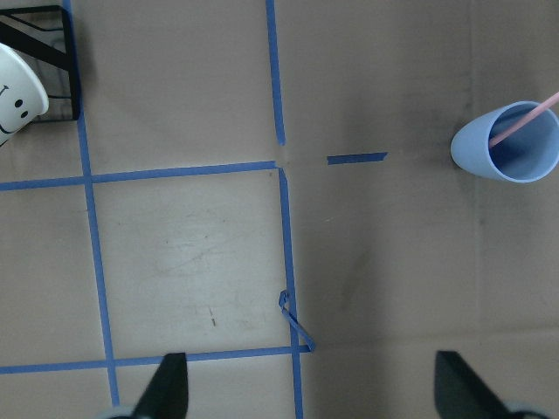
### Quick one: depth of pixel (x=217, y=256)? Measure in millimeters. Leave out the unit.
506

### Report the depth value at pixel (x=178, y=332). Measure in millimeters. Leave out the unit.
517

### Along the viewing direction, how far away is pixel (x=14, y=332)? Measure in millimeters. Leave out the unit.
515

### Estimate the camera's range to pixel (x=527, y=148). Measure in millimeters. Leave out the unit.
433

### Is pixel (x=497, y=202) out past 300 mm from the camera? Answer yes or no.
Yes.

### What's the 3D distance pixel (x=14, y=332) to pixel (x=514, y=291)? Measure in millimeters. Leave out the unit.
640

